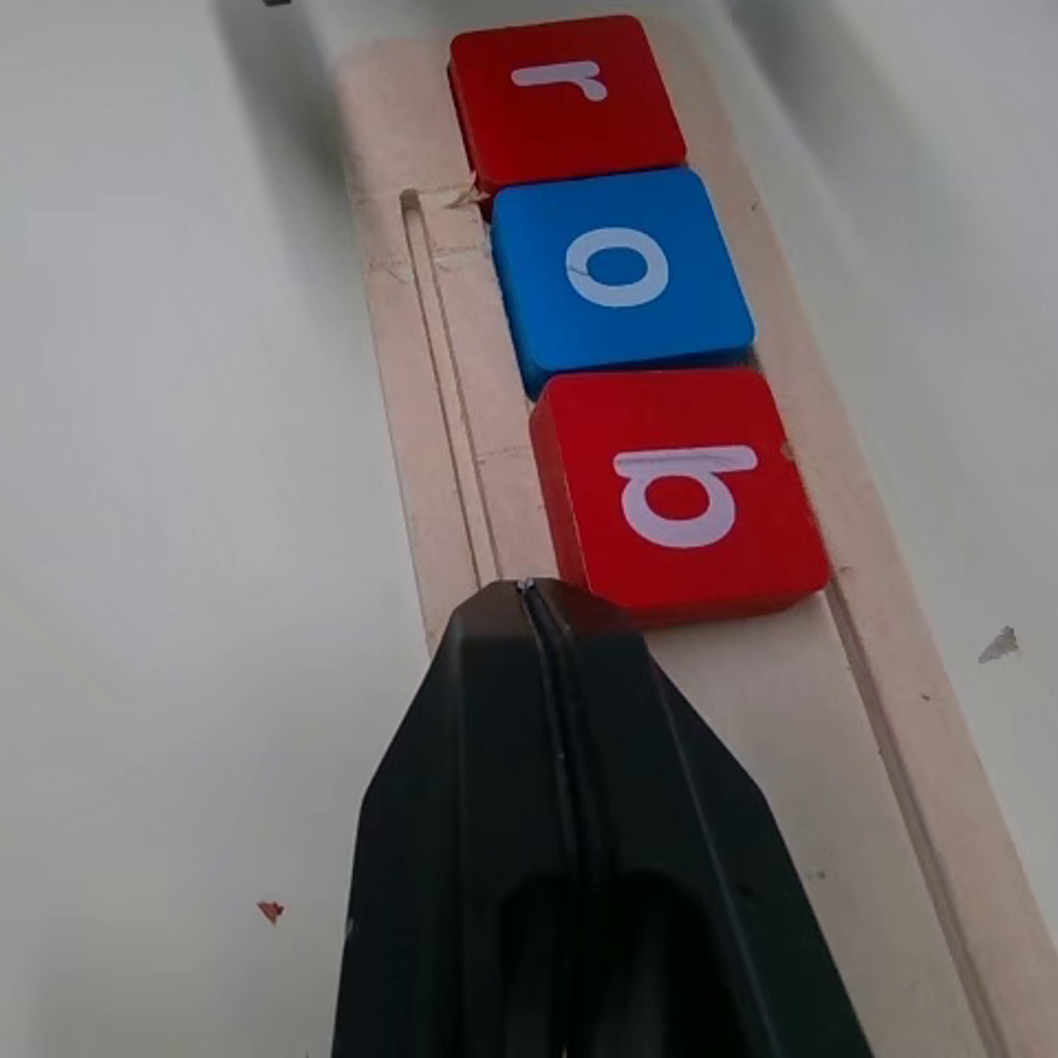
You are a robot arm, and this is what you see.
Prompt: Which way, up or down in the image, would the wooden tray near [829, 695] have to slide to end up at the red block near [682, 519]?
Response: up

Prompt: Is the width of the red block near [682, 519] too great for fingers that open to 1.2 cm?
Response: Yep.

